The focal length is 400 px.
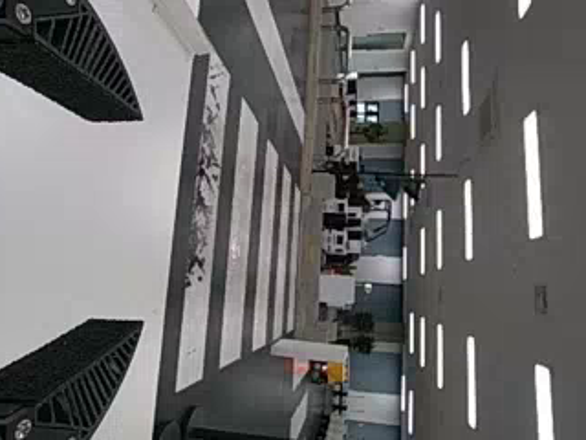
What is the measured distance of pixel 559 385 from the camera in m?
3.314

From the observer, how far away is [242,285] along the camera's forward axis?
357.8cm

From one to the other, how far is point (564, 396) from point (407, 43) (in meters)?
11.595

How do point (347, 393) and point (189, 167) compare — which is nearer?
point (189, 167)

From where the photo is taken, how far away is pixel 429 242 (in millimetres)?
9676

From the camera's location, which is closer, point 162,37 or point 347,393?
point 162,37

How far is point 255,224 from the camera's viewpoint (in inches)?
155.22

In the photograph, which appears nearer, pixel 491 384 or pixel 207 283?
pixel 207 283

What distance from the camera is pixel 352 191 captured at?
9.925 m

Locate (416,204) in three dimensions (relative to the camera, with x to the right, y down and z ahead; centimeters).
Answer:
(358.2, -45.3, 1165.3)

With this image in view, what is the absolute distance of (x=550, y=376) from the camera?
348.5cm

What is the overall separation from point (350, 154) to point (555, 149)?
6107 millimetres

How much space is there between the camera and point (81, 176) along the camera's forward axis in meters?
0.442

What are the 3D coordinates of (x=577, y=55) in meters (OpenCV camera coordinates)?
(2.315, -1.336, 3.264)

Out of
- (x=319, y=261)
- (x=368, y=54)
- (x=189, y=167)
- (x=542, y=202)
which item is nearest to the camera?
(x=189, y=167)

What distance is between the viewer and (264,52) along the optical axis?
4.141 m

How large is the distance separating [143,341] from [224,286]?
8.444 feet

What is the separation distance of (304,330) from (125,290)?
264.78 inches

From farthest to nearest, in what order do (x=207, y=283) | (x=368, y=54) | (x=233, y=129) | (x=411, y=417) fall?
(x=368, y=54)
(x=411, y=417)
(x=233, y=129)
(x=207, y=283)

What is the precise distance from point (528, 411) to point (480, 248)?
231.7cm

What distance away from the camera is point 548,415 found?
3475 mm

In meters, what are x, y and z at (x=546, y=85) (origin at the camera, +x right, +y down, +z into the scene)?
(2.387, -1.270, 3.775)

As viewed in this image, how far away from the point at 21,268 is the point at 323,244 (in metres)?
8.865
